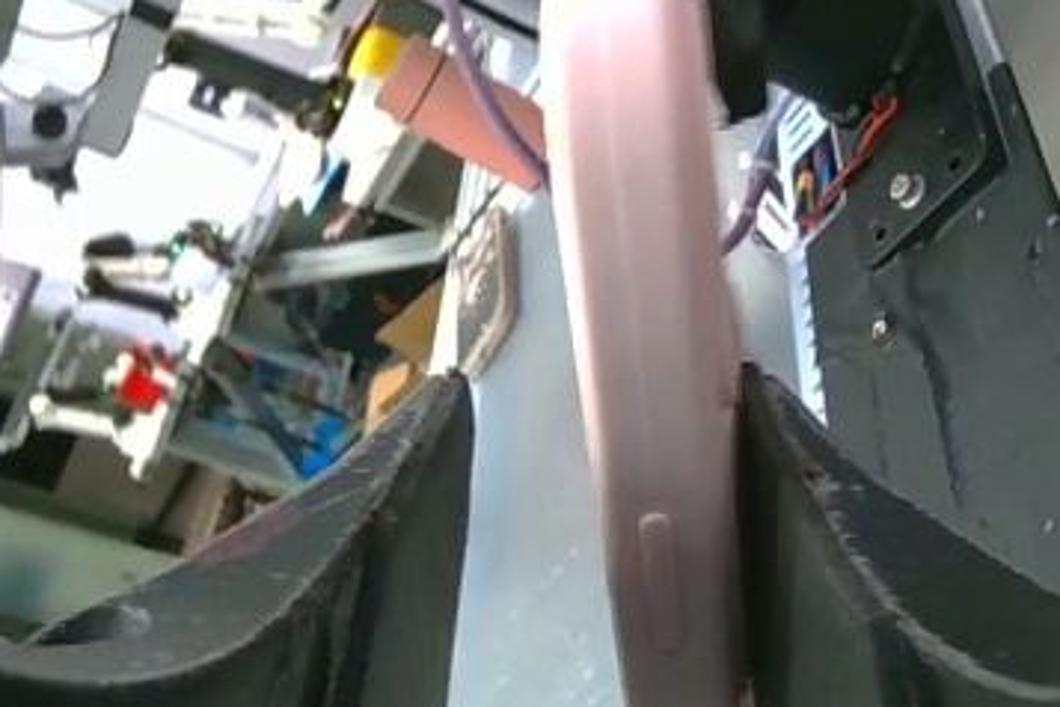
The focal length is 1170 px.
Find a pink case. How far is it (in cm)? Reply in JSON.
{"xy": [625, 22], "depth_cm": 10.3}
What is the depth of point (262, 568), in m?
0.09
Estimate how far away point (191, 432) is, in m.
3.28
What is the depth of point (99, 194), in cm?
334.8
